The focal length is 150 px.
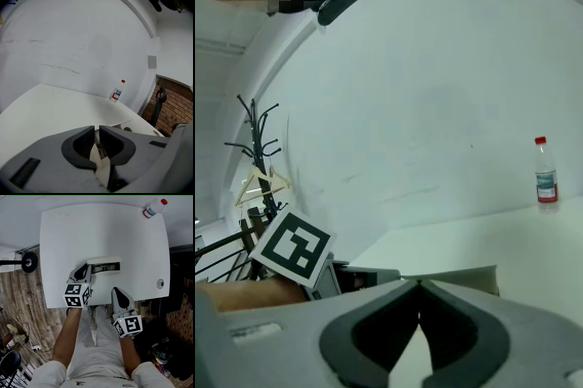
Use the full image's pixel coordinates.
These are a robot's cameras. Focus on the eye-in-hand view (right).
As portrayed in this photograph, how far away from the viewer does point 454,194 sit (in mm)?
547

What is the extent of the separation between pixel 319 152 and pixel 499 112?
91.2 centimetres

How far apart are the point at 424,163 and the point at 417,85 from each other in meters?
0.317

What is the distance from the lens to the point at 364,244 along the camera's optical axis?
84.5cm

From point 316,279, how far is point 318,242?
0.039 meters

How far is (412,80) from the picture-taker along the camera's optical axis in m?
0.543

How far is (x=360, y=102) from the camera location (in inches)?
26.88

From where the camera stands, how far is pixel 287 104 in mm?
1005

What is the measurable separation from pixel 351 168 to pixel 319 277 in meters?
0.674

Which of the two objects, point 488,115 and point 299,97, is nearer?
point 488,115

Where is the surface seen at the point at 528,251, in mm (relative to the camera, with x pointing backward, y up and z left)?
(-234, -124, -292)

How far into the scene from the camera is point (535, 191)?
0.389 metres

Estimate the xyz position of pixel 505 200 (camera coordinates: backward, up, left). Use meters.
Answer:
(-0.452, -0.023, -0.412)

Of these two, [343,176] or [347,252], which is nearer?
[343,176]

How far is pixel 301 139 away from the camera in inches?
37.87

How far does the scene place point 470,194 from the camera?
20.28 inches

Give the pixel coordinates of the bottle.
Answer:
[545, 175]

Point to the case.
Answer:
(451, 275)

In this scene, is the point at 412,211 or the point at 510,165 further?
the point at 412,211
